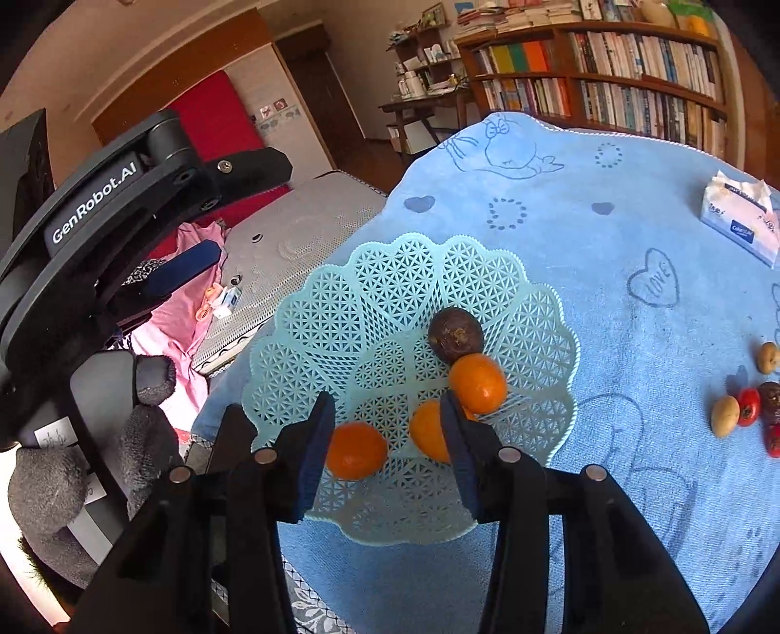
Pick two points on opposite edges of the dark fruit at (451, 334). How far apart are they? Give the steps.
Actual size ≈ 4.0 cm
Endpoints: (429, 343), (479, 324)
Size in pixels = √((479 − 429)² + (343 − 324)²) = 53 px
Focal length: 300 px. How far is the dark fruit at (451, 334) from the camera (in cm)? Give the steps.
Distance from the camera = focal length × actual size ÷ size in pixels = 300 × 4.0 ÷ 53 = 22.6 cm
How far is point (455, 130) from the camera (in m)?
2.38
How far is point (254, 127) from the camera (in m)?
2.50
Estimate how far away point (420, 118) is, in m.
2.56
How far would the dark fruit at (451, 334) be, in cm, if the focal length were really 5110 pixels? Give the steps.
Distance from the camera = focal length × actual size ÷ size in pixels = 5110 × 4.0 ÷ 53 = 385.7 cm
